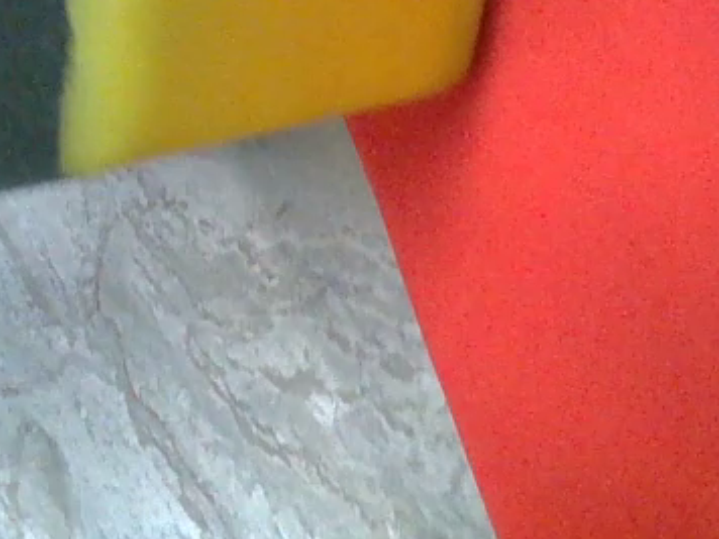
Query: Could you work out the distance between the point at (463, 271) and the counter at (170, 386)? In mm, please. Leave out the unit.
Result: 69
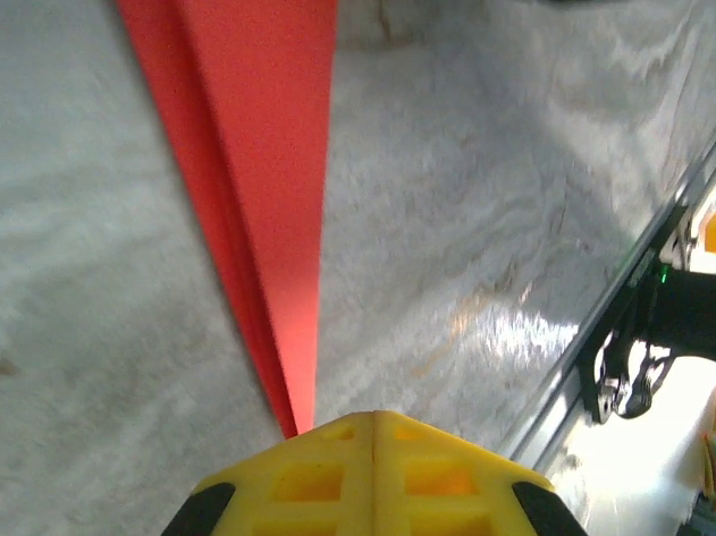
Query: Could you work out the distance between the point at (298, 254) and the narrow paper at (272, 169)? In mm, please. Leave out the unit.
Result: 24
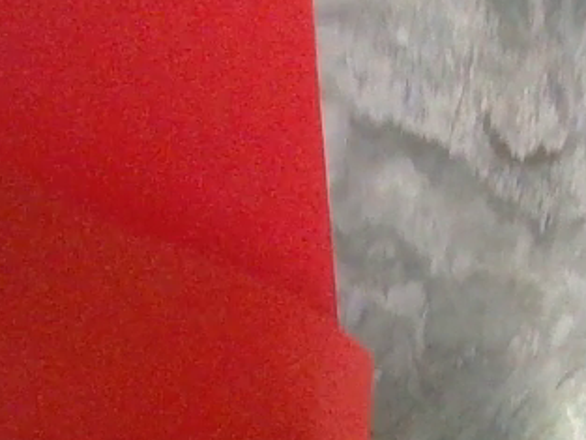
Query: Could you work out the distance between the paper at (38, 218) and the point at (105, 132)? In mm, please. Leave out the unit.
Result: 13
